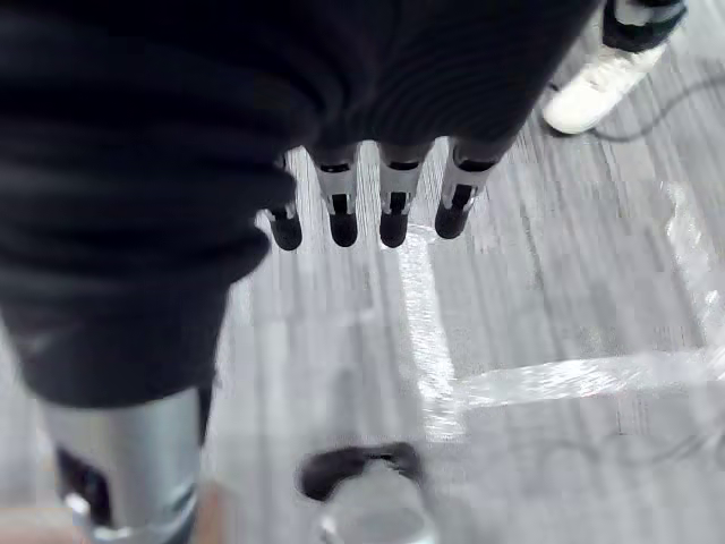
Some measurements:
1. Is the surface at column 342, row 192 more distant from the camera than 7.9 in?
no
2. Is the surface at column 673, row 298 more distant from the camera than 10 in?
yes
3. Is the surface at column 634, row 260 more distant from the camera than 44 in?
no
